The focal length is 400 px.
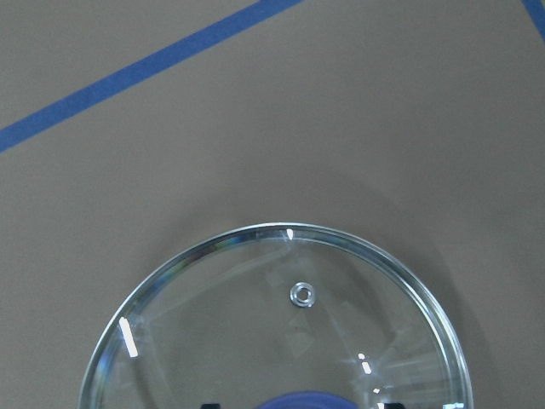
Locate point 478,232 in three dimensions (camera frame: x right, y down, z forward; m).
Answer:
(0.110, 0.014, 0.212)

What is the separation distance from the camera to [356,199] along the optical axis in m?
0.207

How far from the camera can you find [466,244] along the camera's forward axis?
8.32 inches

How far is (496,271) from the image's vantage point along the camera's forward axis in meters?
0.212

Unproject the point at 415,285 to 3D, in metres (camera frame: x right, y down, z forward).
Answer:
(0.072, 0.040, 0.201)

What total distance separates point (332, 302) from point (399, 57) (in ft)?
0.440

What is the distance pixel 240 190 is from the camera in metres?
0.203

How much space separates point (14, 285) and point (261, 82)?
16.0cm

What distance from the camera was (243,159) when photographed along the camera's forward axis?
0.667 ft

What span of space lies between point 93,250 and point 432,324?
0.578 feet

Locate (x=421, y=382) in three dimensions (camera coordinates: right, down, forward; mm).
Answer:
(77, 92, 206)

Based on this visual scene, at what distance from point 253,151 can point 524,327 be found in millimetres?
175

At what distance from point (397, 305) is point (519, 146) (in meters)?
0.109

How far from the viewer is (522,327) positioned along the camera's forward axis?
8.40 inches

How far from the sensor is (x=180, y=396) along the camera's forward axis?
202mm

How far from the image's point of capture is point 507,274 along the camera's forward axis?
213 millimetres

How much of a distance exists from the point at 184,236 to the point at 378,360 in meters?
0.120

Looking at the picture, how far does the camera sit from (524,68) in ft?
0.704
